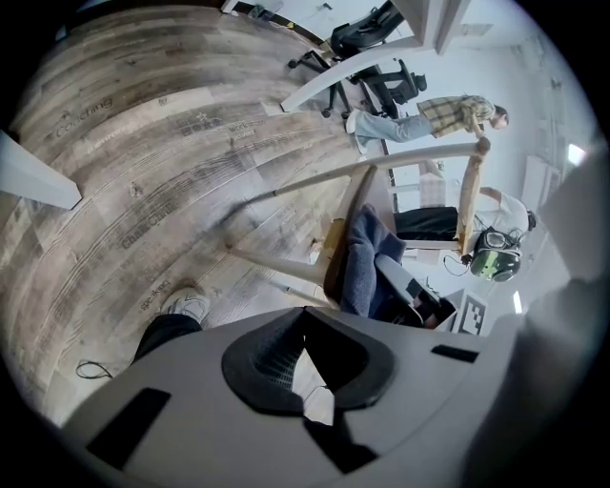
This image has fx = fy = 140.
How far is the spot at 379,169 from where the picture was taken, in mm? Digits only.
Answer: 301
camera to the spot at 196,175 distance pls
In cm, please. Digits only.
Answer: 35.8
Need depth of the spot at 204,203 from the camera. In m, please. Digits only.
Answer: 0.385
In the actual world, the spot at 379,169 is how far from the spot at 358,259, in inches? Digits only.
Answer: 10.8
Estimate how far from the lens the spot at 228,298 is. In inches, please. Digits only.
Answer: 17.7
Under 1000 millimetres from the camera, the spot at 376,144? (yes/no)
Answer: no
